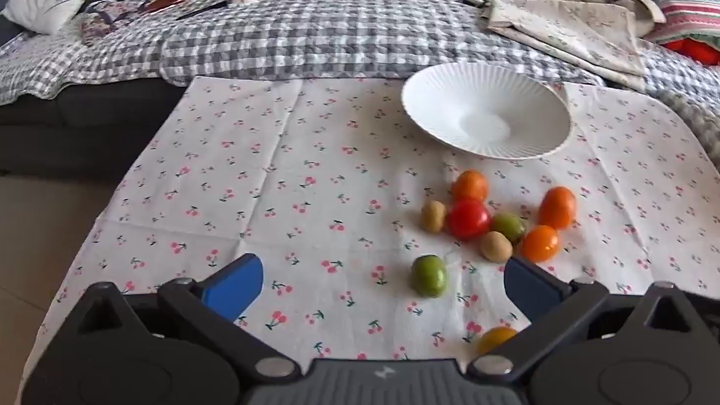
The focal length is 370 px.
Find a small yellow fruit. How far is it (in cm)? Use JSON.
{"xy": [433, 212], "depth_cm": 33.1}
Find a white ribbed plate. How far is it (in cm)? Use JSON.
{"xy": [489, 110], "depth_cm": 48.8}
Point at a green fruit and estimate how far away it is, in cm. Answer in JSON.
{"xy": [428, 270], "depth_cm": 28.2}
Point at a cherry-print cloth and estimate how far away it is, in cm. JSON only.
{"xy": [314, 176], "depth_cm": 39.8}
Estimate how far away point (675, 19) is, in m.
0.552
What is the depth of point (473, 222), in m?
0.322
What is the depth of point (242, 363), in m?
0.060
